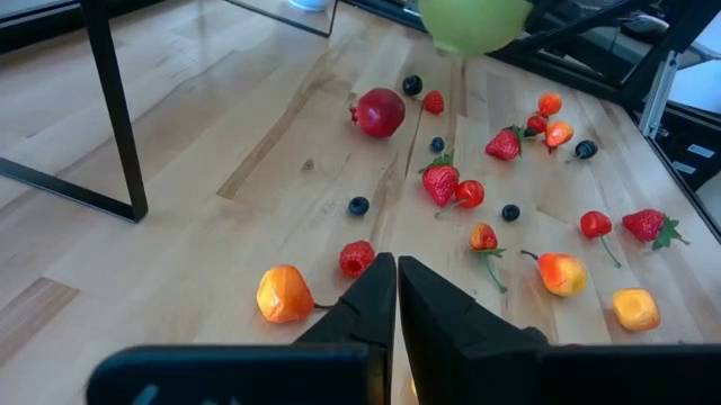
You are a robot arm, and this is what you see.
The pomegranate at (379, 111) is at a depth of 14.2 inches.
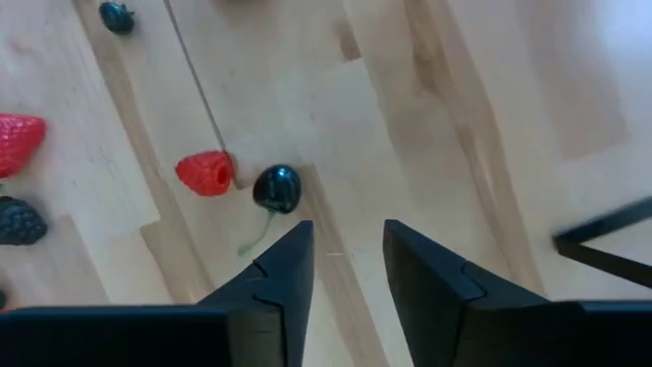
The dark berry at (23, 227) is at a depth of 6.4 inches.
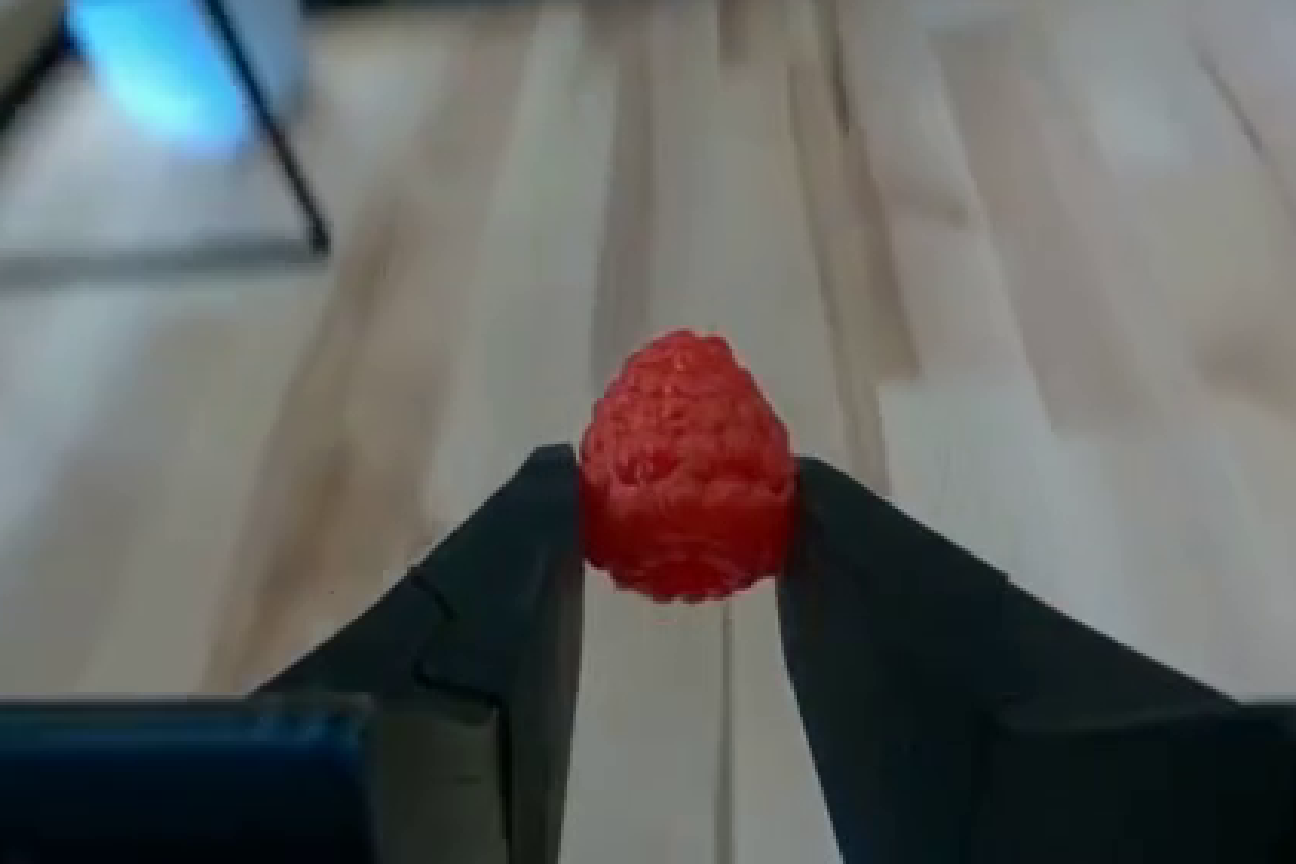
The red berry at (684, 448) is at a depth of 3.6 inches.
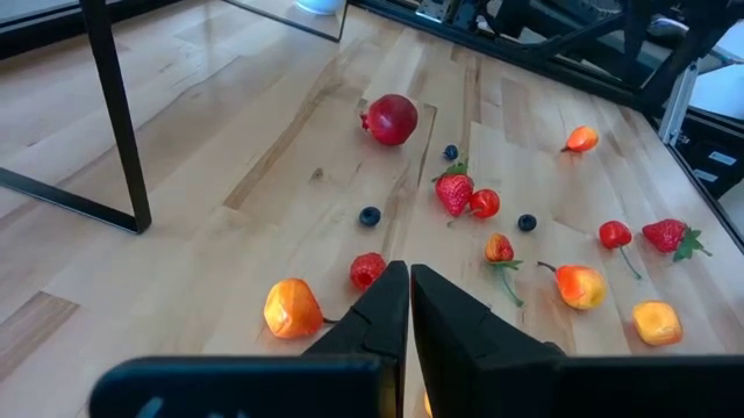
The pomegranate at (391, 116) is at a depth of 13.9 inches.
